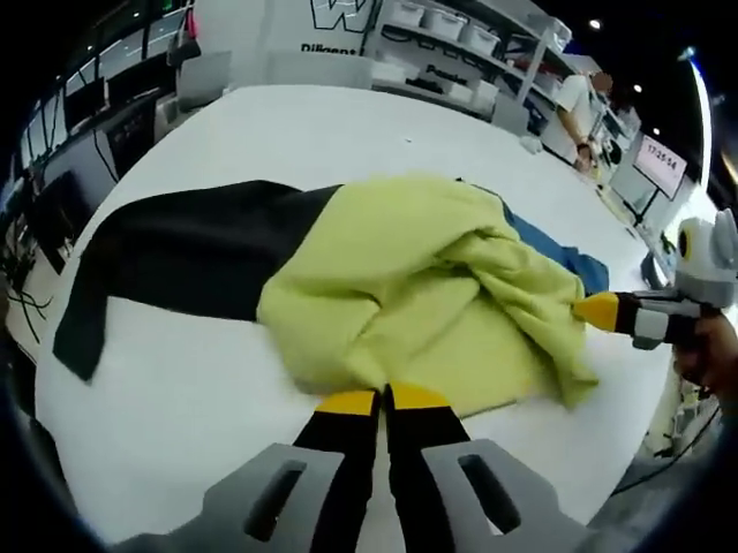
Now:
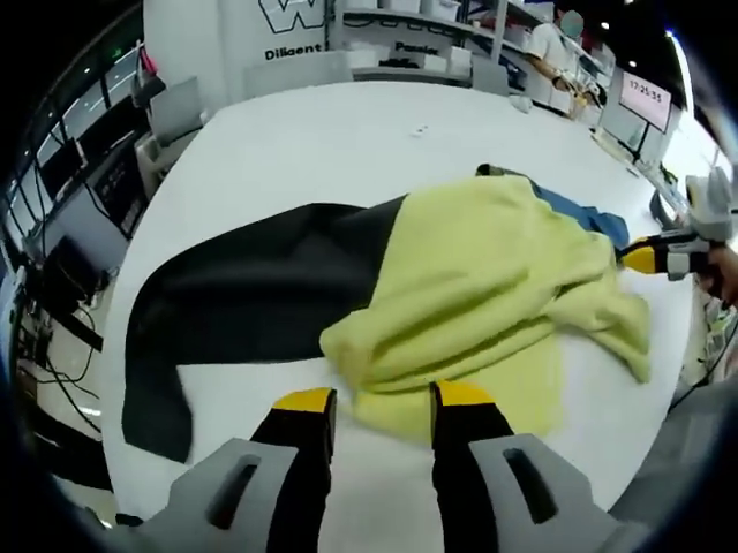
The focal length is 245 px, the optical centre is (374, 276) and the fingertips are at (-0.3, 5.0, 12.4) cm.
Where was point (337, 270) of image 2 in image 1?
[262, 240]
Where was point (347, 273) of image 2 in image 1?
[270, 244]
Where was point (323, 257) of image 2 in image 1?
[255, 227]
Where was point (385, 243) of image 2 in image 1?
[312, 222]
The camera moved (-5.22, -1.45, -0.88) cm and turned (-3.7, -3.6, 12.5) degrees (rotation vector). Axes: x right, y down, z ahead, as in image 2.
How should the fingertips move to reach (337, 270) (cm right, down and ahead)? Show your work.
Same point in image 1: (262, 240)
Lens distortion: too large to triangulate
Depth ≈ 18.5 cm
Right of the camera = (x − centre x) × depth / focal length = (337 − 374) × 18.5 / 245 = -2.8 cm
Down from the camera = (y − centre y) × depth / focal length = (270 − 276) × 18.5 / 245 = -0.5 cm
Offset = (right, down, depth) − fingertips = (-2.8, -0.5, 18.5) − (-0.3, 5.0, 12.4) = (-2.5, -5.5, 6.1) cm
Would the fingertips close on that exact spot? no
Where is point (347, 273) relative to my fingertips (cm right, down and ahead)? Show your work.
Same point in image 1: (270, 244)
Lens distortion: too large to triangulate
Depth ≈ 18.3 cm
Right of the camera = (x − centre x) × depth / focal length = (347 − 374) × 18.3 / 245 = -2.0 cm
Down from the camera = (y − centre y) × depth / focal length = (273 − 276) × 18.3 / 245 = -0.2 cm
Offset = (right, down, depth) − fingertips = (-2.0, -0.2, 18.3) − (-0.3, 5.0, 12.4) = (-1.7, -5.2, 5.9) cm
Would the fingertips close on that exact spot? no
